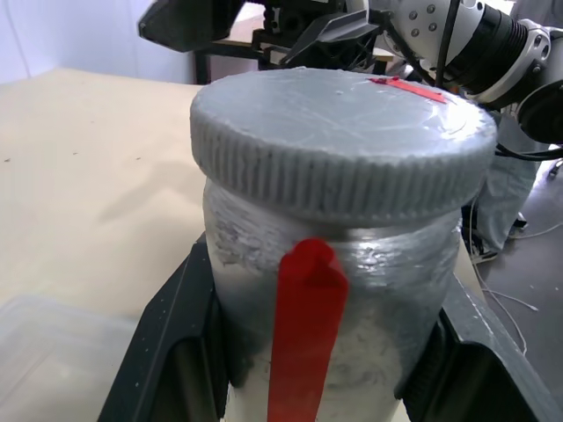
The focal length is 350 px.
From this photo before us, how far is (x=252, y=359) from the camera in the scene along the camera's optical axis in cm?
6.4

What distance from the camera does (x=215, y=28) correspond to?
157 mm

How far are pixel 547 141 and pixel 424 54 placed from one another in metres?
0.123

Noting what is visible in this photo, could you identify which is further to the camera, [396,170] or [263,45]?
[263,45]

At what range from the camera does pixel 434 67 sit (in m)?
0.264

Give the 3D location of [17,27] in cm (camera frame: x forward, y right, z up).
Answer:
(65.9, -50.8, 35.7)

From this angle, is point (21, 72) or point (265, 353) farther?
point (21, 72)

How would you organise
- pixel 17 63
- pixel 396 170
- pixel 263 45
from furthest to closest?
pixel 17 63, pixel 263 45, pixel 396 170

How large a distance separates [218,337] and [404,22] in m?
0.260

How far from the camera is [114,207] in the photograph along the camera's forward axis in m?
0.357

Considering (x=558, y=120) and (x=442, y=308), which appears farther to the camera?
(x=558, y=120)

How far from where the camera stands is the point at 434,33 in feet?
0.802

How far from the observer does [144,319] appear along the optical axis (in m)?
0.061

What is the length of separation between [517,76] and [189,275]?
0.291 meters

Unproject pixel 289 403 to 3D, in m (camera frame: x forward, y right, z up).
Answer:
(0.063, 0.002, -0.035)

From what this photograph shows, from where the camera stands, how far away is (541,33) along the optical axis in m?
0.241

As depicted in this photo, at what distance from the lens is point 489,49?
0.244 metres

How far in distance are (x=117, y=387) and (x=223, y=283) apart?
23 millimetres

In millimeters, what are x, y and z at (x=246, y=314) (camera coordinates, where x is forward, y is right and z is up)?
(61, -6, -18)

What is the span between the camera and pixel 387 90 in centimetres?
6.7

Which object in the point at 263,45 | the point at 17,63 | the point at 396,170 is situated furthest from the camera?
the point at 17,63

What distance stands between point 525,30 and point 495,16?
27mm
